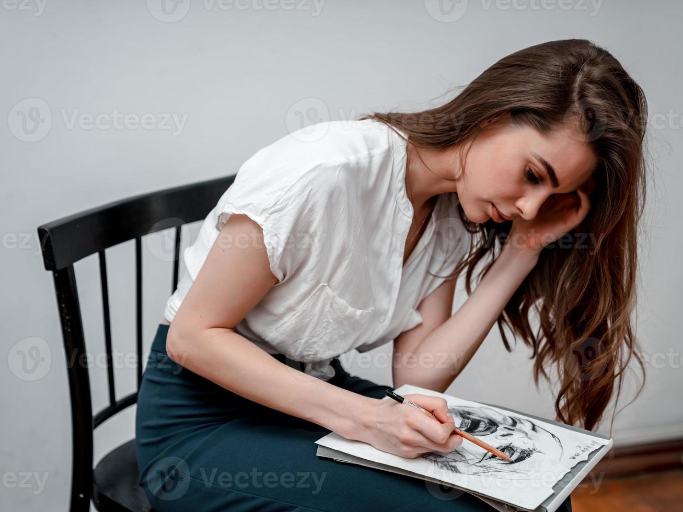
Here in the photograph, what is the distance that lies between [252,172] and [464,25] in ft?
2.85

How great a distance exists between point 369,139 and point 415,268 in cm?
28

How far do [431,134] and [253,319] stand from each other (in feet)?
1.26

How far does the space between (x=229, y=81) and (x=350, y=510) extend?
2.89 ft

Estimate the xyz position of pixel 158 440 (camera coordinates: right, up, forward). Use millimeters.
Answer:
(-260, -262, 921)

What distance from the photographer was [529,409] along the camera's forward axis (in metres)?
1.86

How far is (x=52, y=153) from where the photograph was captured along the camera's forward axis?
122cm

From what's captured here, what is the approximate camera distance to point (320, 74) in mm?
1385

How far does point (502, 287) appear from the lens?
1.11 metres

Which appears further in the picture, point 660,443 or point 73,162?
point 660,443

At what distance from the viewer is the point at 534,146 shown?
0.88 metres

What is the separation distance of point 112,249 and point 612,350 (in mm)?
963

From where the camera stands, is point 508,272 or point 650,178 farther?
point 650,178

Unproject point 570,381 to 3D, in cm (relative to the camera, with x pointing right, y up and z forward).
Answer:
(40, -22, 112)

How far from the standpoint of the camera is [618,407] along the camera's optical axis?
6.31 feet

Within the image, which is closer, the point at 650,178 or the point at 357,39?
the point at 357,39

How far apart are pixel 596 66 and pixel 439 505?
62cm

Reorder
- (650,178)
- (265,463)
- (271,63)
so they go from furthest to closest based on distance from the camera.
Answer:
(650,178) > (271,63) > (265,463)

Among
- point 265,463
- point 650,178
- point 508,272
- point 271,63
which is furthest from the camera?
point 650,178

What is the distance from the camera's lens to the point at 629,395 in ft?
6.30

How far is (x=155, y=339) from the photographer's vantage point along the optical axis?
1.00 m

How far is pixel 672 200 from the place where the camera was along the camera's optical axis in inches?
70.0

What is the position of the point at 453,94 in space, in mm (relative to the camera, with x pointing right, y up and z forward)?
(266, 381, 1531)
